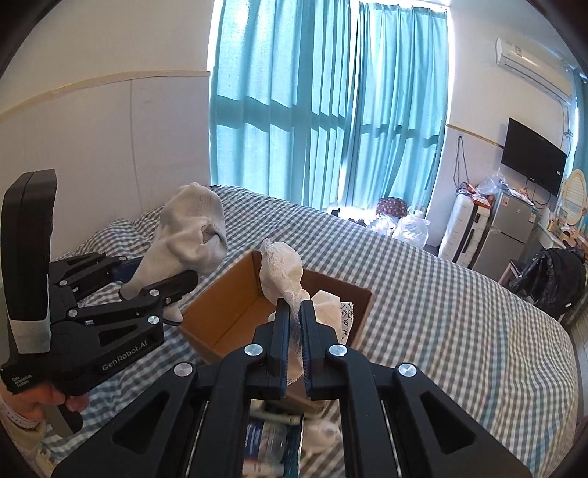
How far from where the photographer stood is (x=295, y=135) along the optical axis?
4.316 ft

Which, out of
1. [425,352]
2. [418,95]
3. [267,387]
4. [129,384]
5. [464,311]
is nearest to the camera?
[267,387]

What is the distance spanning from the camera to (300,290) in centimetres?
12.6

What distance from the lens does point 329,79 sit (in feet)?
4.460

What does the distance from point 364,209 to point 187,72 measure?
82.24 inches

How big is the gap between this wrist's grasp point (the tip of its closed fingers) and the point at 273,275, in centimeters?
2.4

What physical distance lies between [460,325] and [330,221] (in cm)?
44.3

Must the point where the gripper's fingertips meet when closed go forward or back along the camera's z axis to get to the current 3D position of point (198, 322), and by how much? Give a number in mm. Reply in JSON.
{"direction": "forward", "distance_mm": 153}

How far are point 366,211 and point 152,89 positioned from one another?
2.184 metres

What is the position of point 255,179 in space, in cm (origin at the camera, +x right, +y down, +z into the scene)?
(-21.0, -37.2, 120.6)

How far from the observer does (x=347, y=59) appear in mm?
1467

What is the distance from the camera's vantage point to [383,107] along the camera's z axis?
1.730 meters

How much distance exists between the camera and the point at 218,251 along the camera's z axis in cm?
15.1

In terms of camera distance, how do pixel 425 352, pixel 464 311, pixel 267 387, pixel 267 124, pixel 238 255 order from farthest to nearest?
pixel 267 124 > pixel 238 255 > pixel 464 311 > pixel 425 352 > pixel 267 387

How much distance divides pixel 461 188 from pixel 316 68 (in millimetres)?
1489

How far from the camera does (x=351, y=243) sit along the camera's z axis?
555mm

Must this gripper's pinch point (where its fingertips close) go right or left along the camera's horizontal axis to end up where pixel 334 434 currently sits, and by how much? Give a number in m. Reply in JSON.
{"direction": "right", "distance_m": 0.047}

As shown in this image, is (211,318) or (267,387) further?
(211,318)

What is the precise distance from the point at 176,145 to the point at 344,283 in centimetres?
72.9

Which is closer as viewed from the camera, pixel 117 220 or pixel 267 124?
pixel 117 220

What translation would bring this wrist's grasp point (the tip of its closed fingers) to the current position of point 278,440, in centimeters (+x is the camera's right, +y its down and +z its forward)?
(-1.9, 19.1, 6.6)

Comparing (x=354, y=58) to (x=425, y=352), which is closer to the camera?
(x=425, y=352)

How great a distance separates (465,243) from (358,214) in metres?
1.161

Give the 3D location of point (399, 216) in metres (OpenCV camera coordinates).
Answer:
(1.001, -0.295, 1.966)

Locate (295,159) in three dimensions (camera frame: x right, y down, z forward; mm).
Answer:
(13, -570, 1403)

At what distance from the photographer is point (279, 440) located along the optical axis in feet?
0.638

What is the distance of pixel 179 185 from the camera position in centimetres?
74.9
